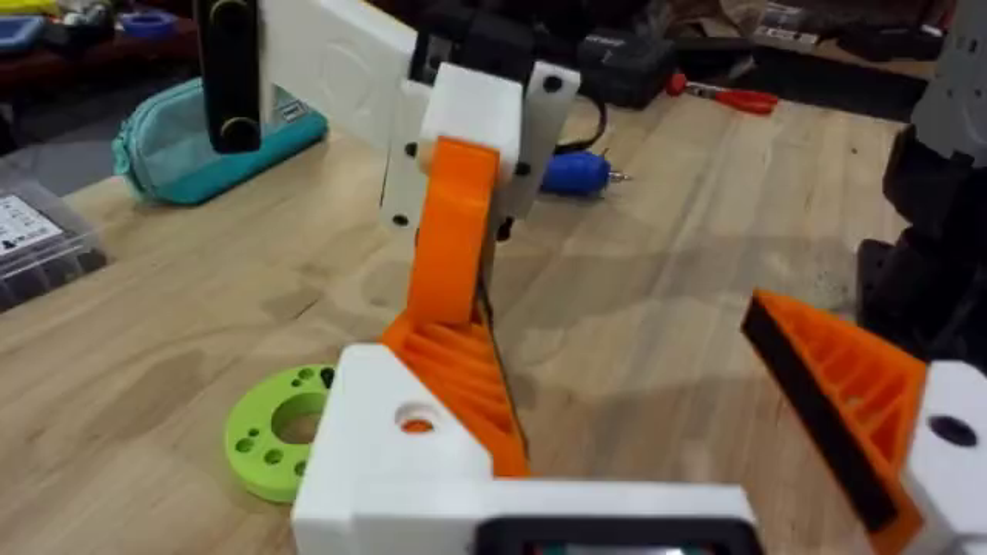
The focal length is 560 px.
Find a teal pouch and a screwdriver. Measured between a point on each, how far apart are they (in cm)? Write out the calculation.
Teal pouch: at (176, 171), depth ≈ 52.9 cm
Screwdriver: at (580, 174), depth ≈ 56.6 cm
Offset across the image ≈ 38.7 cm
Depth offset = 56.6 − 52.9 = 3.7 cm
Total distance = √(offset across the image² + depth offset²) = √(38.7² + 3.7²) = 38.9 cm
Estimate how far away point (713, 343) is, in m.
0.427
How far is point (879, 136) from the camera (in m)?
0.762
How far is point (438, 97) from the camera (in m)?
0.188
